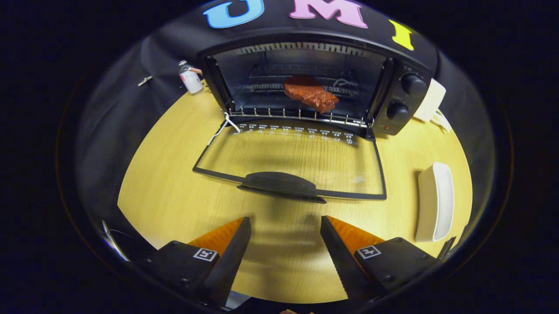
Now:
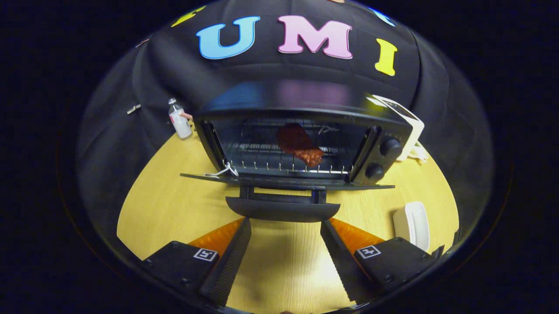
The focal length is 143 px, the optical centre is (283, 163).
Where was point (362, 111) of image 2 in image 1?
[374, 40]
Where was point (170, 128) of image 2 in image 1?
[181, 91]
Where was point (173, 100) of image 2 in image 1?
[183, 62]
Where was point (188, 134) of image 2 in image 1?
[198, 90]
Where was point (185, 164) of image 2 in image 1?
[194, 114]
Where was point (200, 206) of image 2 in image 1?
[201, 149]
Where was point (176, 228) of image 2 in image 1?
[175, 177]
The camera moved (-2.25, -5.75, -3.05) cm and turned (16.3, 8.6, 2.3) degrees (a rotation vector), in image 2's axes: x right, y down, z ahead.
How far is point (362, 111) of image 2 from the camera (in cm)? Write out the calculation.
Match in image 1: (374, 40)
Lens distortion: too large to triangulate
Estimated depth ≈ 15.1 cm
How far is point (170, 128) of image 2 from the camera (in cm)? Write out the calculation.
Match in image 1: (181, 91)
Lens distortion: too large to triangulate
Estimated depth ≈ 64.2 cm
